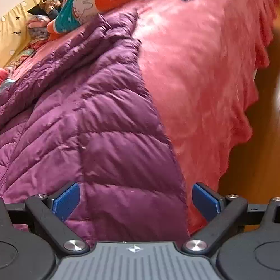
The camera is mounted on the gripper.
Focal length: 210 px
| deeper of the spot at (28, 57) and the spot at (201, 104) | The spot at (28, 57) |
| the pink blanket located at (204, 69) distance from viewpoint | 32.5 cm |
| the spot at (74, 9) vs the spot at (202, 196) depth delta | 83.8 cm |
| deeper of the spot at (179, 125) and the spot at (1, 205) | The spot at (179, 125) |
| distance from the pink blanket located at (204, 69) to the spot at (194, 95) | 5.6 cm |
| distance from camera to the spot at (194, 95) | 31.2 cm |
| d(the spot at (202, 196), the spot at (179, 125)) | 18.1 cm |
